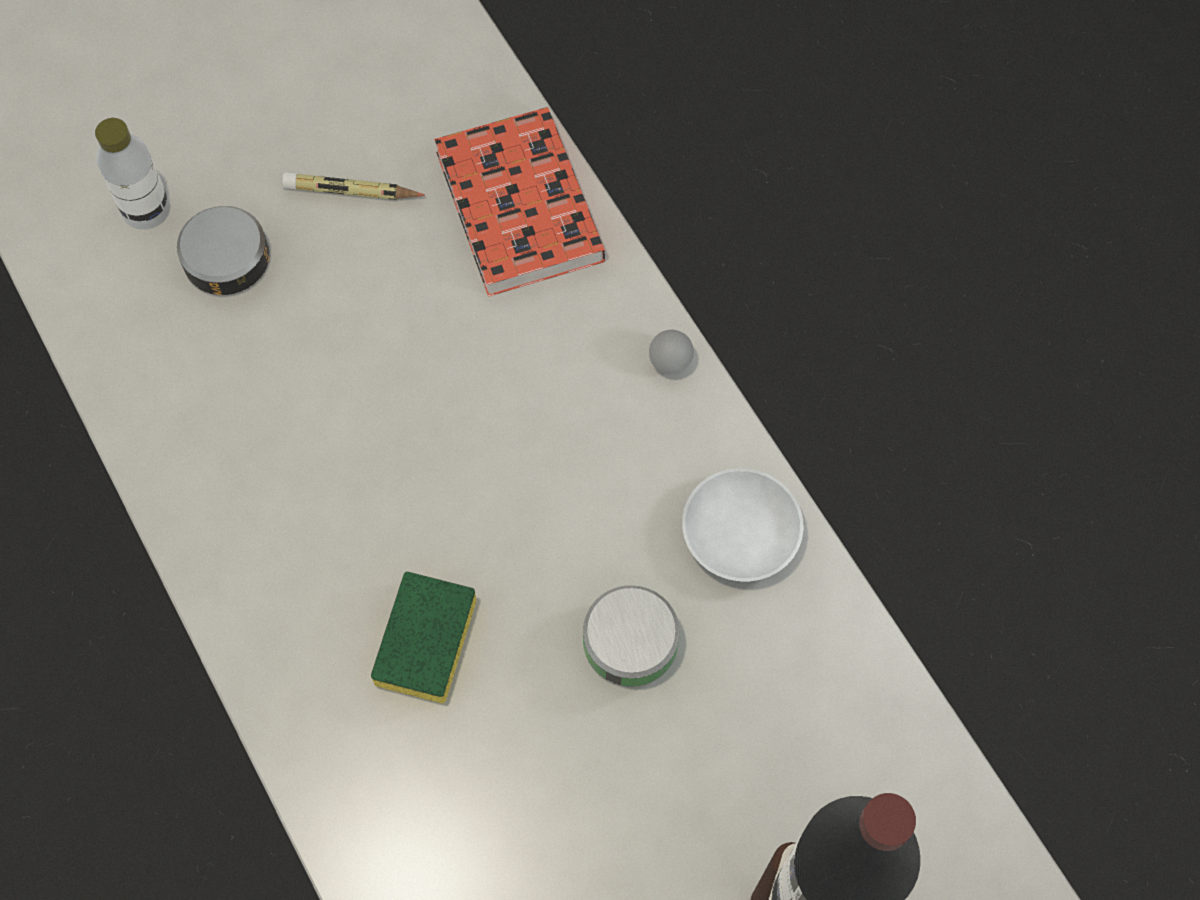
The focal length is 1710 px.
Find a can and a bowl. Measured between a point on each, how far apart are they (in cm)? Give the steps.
Can: pixel (631, 635), depth ≈ 149.7 cm
Bowl: pixel (742, 524), depth ≈ 157.3 cm
Difference across the image ≈ 14.0 cm
Depth difference = 157.3 − 149.7 = 7.6 cm
Total distance = √(difference across the image² + depth difference²) = √(14.0² + 7.6²) = 15.9 cm
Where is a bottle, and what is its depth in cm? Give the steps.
Position in the image: (854, 852)
Edge pixels: (794, 846), (918, 846)
Span in the image = 918 − 794 = 124 px
Physical span ≈ 7.8 cm
Depth = focal length × physical span / span in the image = 1710 × 7.8 / 124 = 107.6 cm
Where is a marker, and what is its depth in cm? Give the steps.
Position in the image: (346, 186)
Edge pixels: (282, 180), (424, 195)
Span in the image = √((424 − 282)² + (195 − 180)²) = 143 px
Physical span ≈ 14.2 cm
Depth = focal length × physical span / span in the image = 1710 × 14.2 / 143 = 169.8 cm
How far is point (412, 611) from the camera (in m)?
1.51
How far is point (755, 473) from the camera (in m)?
1.57
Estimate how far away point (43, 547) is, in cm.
226.2
